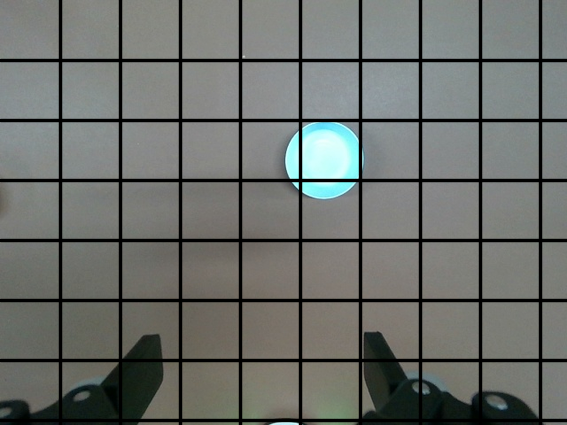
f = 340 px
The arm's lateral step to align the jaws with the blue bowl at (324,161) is 3.1in right.
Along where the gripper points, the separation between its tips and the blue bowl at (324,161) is 16.3in.
